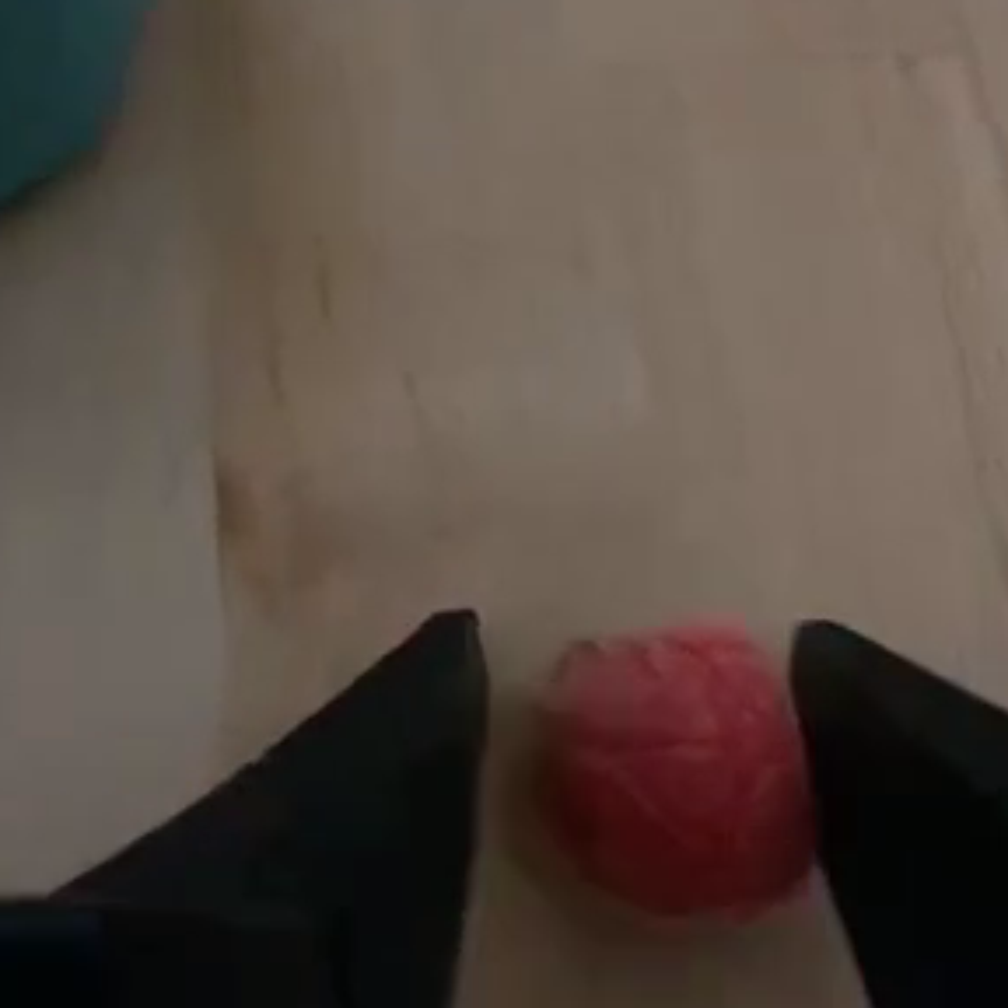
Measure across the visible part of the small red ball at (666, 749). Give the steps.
Actual size ~ 2.3 cm
Opposite edges: (648, 631), (692, 914)
Apparent size = sqrt((692 - 648)**2 + (914 - 631)**2) = 286 px
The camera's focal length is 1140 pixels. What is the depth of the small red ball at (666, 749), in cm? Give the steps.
Distance = focal length * actual size / apparent size = 1140 * 2.3 / 286 = 9.2 cm
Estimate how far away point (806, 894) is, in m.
0.107
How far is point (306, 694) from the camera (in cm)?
10.7
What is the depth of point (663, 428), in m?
0.120
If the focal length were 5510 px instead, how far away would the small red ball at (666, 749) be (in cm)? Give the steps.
Distance = focal length * actual size / apparent size = 5510 * 2.3 / 286 = 44.3 cm
